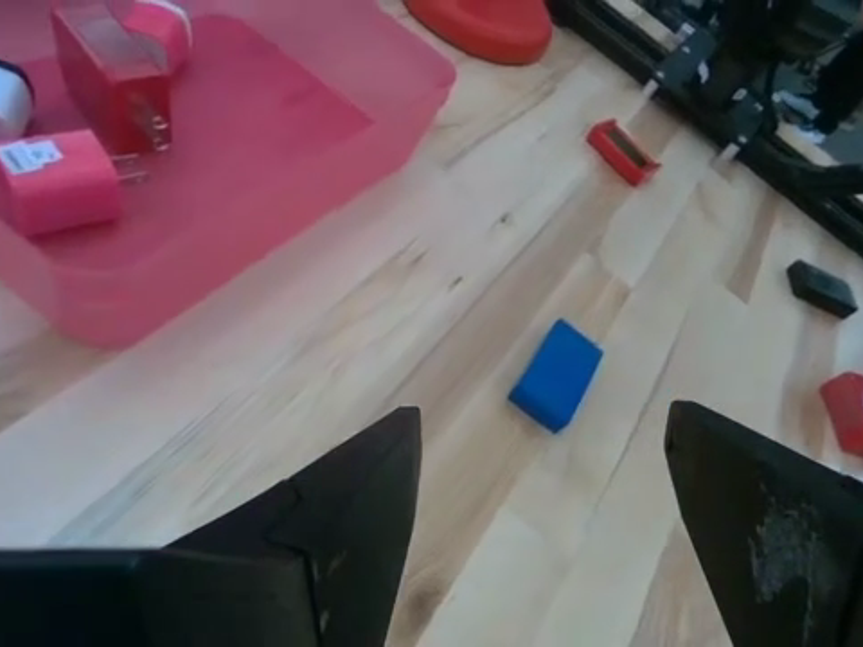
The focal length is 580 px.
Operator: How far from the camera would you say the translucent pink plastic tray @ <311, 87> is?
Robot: 40.1 centimeters
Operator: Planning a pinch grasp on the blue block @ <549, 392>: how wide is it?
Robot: 3.6 centimeters
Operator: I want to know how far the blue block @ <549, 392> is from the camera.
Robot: 32.2 centimeters
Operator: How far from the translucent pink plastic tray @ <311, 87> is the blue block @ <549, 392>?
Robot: 26.8 centimeters
